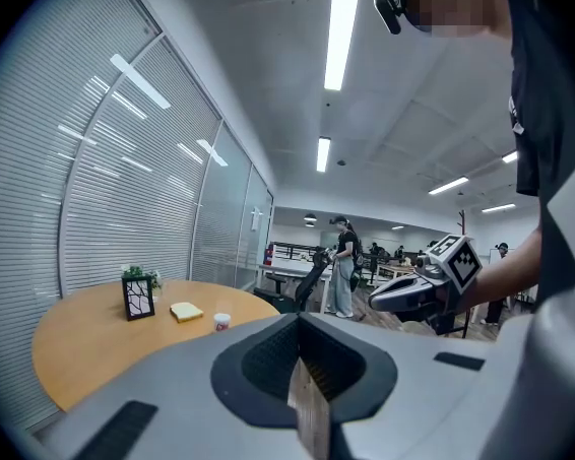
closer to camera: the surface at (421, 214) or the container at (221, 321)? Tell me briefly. Looks like the container at (221, 321).
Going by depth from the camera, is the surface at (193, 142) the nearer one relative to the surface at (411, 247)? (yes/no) yes
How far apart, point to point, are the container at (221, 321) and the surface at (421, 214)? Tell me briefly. 540 centimetres
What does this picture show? A wide-angle gripper camera view of a large, bright indoor workspace, with a wooden table holding a dark patterned frame or holder, a plant, a yellowish item and a small cup beside a wall of glass panels and blinds, a person's arm near a device with a black-and-white marker on the right, and other people in the background.
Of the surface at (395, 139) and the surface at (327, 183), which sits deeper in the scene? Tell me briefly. Probably the surface at (327, 183).
